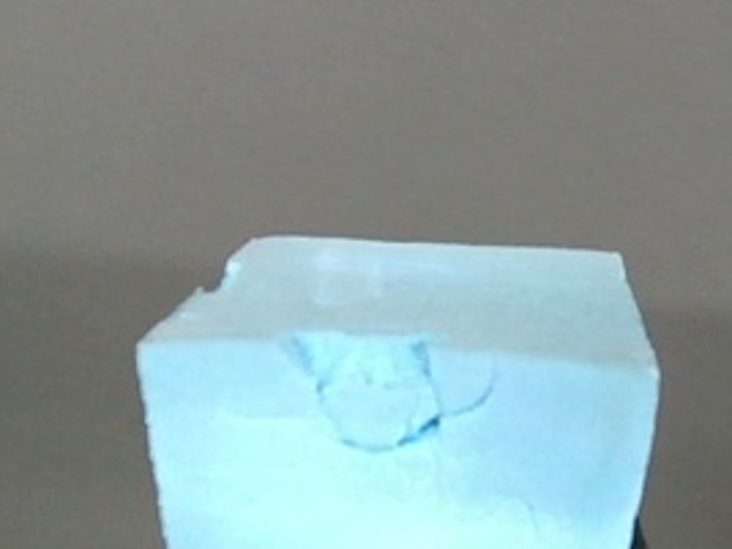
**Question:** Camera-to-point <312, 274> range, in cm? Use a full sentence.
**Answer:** Along the camera's viewing axis, point <312, 274> is 13.6 cm out.

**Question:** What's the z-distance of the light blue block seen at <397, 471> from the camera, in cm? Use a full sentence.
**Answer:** The distance from the camera to the light blue block seen at <397, 471> is 12.2 cm.

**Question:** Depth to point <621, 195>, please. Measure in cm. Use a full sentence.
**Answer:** The range from the camera to point <621, 195> is 40.4 cm.

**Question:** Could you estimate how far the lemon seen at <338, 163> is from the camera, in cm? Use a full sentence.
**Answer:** I can't spot any lemon.

